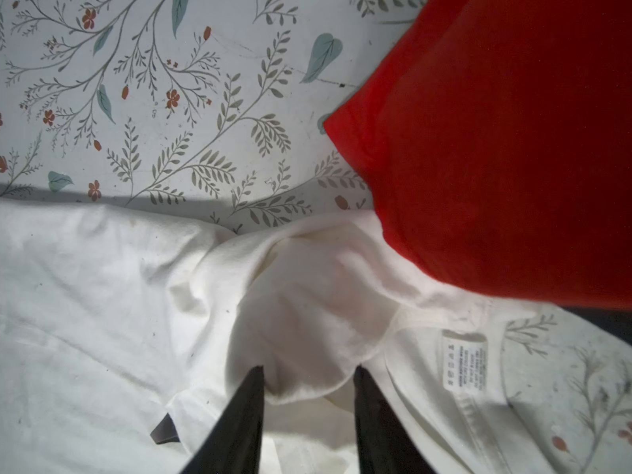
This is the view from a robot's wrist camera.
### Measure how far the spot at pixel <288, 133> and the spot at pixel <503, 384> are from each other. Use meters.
about 0.193 meters

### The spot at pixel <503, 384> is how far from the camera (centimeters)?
about 15.7 centimeters

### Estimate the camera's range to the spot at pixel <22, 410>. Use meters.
about 0.279 meters

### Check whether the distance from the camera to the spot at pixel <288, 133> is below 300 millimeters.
yes

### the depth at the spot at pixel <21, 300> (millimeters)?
about 266 millimeters

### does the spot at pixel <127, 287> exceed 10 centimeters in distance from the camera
yes

